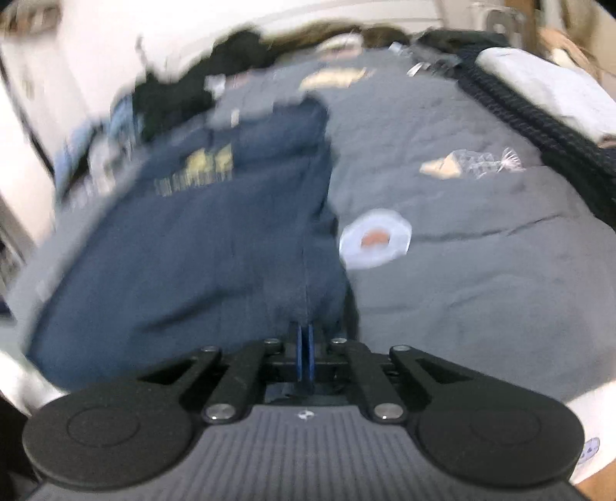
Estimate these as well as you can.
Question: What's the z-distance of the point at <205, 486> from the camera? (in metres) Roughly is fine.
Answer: 0.03 m

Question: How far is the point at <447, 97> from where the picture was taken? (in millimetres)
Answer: 451 mm

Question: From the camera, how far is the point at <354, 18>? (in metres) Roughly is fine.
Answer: 1.25 m

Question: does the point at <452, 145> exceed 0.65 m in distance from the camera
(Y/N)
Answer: N

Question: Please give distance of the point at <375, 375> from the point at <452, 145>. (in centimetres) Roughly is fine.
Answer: 36 cm

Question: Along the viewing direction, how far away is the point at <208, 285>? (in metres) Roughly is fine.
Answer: 0.25 m

